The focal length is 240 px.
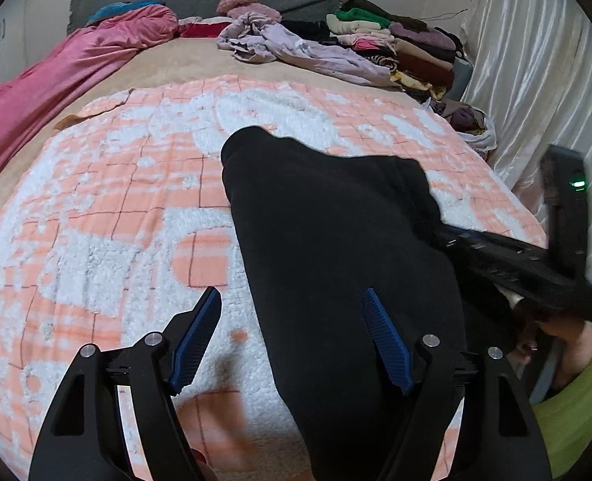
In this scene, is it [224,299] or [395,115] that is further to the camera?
[395,115]

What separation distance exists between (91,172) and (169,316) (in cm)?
21.0

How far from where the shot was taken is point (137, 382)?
5.0cm

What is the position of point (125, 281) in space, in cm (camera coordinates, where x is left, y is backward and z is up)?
(12.8, -14.8, -3.2)

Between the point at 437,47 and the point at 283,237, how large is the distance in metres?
1.963

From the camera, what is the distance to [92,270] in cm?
14.4

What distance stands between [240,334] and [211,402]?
5.0 centimetres

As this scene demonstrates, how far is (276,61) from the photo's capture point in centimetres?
63.6

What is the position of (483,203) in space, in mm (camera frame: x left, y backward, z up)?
(-323, -325, 60)

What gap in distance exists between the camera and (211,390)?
12.3cm

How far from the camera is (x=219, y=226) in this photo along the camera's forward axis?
19.6 centimetres

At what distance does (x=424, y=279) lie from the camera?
16.1 centimetres

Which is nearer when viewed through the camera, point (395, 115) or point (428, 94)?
point (395, 115)

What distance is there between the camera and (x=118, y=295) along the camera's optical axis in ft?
0.461

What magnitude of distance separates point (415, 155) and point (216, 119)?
0.327m

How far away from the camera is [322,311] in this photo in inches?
5.32

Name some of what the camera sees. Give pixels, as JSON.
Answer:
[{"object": "curtain", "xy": [536, 77]}]
